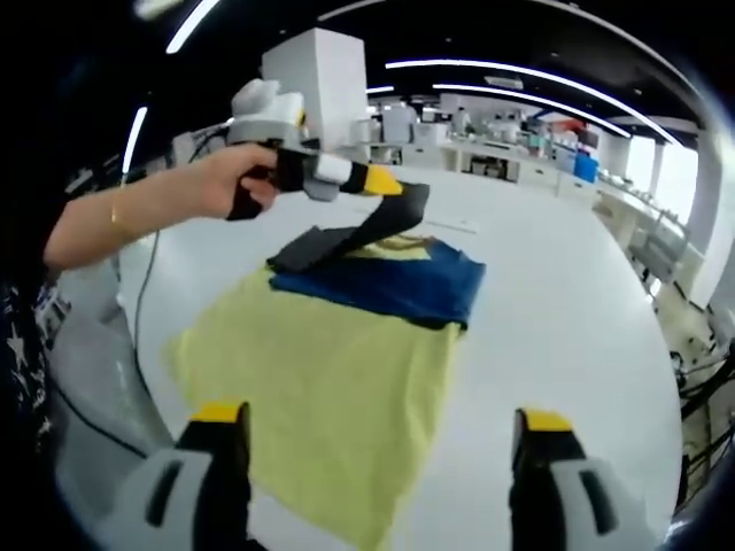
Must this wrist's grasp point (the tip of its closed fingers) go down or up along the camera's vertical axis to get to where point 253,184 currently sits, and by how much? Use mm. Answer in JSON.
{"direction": "up", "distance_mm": 155}

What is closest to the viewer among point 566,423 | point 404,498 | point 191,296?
point 566,423

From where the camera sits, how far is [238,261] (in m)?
0.435

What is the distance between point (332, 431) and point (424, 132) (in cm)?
254.0

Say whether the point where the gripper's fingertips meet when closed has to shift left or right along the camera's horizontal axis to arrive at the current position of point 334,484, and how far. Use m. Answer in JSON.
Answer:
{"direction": "left", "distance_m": 0.046}

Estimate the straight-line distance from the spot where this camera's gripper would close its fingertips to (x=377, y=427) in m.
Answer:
0.085

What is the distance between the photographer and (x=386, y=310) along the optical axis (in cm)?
29.6

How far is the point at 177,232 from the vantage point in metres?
0.698

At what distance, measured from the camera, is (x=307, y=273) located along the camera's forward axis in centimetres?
36.7

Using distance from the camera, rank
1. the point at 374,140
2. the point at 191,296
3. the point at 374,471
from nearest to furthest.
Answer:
the point at 374,471 < the point at 191,296 < the point at 374,140

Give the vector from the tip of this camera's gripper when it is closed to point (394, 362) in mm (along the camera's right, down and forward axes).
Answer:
(6, 13, 112)

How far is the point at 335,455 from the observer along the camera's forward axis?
0.170 m

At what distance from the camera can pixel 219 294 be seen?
1.160ft

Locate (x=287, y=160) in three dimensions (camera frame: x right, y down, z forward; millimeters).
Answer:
(-78, -118, 176)

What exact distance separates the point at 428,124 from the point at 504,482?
8.451 feet

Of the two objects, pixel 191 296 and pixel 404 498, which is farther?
pixel 191 296

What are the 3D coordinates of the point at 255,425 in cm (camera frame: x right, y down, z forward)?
(-11.8, 12.6, 18.9)

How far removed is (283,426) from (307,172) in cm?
23.3

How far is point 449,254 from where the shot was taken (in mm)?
385

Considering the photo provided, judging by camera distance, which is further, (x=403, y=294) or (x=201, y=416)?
(x=403, y=294)

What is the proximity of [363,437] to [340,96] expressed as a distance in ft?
11.241

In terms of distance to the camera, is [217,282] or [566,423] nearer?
[566,423]

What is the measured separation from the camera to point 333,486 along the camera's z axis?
0.485 ft

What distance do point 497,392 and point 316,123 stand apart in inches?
120.76

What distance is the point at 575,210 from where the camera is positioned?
58.0 cm

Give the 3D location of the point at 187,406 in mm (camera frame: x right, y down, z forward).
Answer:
(-222, 131, 196)

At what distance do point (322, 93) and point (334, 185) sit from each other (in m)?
2.998
